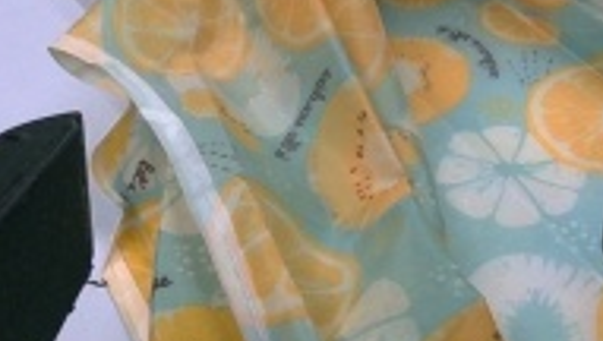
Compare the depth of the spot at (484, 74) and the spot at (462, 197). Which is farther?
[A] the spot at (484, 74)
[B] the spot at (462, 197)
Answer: [A]
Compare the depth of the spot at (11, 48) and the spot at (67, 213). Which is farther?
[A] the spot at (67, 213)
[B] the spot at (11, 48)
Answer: [B]
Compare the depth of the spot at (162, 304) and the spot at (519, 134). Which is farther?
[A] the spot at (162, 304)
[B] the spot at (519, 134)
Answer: [B]
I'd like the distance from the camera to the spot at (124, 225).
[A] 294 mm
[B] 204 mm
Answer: [B]
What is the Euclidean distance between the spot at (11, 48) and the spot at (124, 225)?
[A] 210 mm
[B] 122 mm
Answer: [B]
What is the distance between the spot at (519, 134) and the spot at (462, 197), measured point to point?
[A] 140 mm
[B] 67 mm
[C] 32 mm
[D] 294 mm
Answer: [C]
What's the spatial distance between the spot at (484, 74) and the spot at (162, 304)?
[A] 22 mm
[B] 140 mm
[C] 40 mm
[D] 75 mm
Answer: [B]
